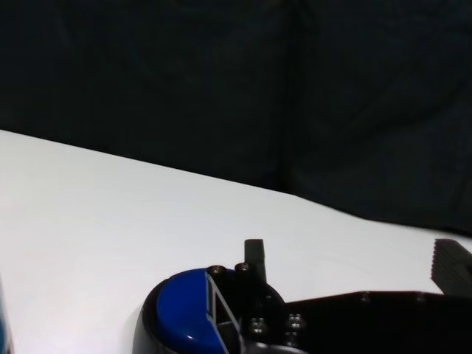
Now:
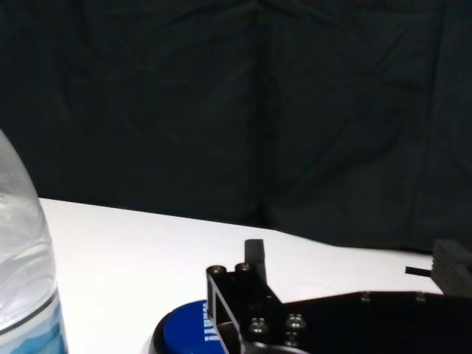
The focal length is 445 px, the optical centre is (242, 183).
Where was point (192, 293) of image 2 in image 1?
[195, 260]
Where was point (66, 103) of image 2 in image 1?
[65, 27]
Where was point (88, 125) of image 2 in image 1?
[90, 54]
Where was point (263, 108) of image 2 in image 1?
[296, 50]
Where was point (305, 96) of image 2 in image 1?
[349, 37]
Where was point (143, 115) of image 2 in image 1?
[153, 47]
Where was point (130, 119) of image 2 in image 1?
[137, 51]
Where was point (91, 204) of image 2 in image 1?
[88, 149]
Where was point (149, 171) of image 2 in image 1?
[156, 115]
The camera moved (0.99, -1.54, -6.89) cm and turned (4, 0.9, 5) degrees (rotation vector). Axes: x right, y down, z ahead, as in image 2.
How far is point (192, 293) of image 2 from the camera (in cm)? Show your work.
Match in image 1: (195, 260)
Lens distortion: small
With the camera's turn undone = (195, 260) rotated by (-4, -0.9, -5) degrees = (196, 297)
Shift in x = 196 - 192 = 4 px, too small to triangulate
Estimated depth ~ 40.2 cm
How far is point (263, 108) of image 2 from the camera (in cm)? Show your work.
Match in image 1: (296, 50)
Lens distortion: small
With the camera's turn undone = (296, 50) rotated by (-4, -0.9, -5) degrees = (278, 80)
Shift in y = 80 - 108 = -28 px
Pixels from centre = 80 - 183 = -103 px
Depth = (focal length * move down - pixels from centre * move ahead) / shift = (445 * (-1.54) - (-103) * (-6.89)) / (-28) = (-685.3 - 709.67) / (-28) = -1394.97 / (-28) = 49.8 cm
